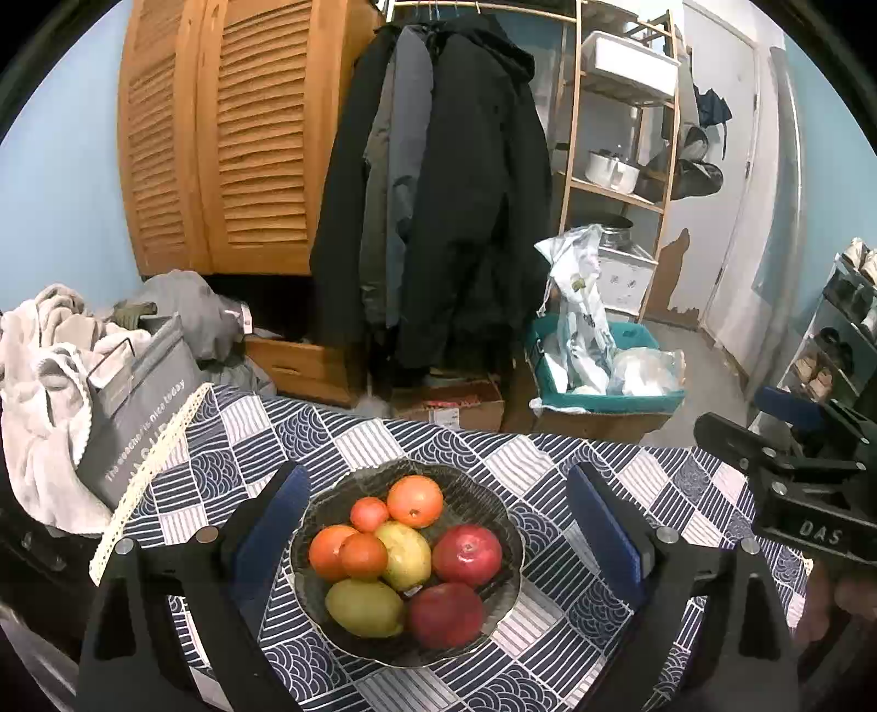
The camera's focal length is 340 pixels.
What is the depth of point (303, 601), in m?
0.249
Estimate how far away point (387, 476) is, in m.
0.396
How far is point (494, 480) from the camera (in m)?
0.417
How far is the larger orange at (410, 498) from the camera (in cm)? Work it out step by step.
True size ≈ 6.1 cm
Opposite edges: (389, 490), (441, 510)
Size in pixels = √((441 − 389)² + (510 − 490)²) = 56 px
Distance from the camera = focal length × true size ÷ size in pixels = 340 × 6.1 ÷ 56 = 37.0 cm
